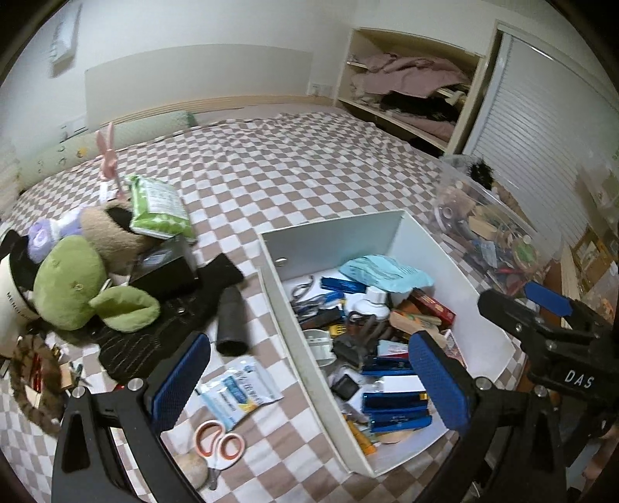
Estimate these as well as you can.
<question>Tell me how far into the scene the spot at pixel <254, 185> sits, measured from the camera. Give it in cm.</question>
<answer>57.3 centimeters.</answer>
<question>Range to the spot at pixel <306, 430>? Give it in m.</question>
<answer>0.249 meters.</answer>
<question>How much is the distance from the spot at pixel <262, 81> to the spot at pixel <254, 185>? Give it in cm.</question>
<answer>82.7 centimeters.</answer>
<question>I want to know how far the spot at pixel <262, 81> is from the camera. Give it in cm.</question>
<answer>93.4 centimeters.</answer>
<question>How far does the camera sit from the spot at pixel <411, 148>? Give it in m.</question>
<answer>0.941 meters.</answer>
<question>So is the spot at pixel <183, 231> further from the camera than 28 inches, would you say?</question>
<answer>No.</answer>
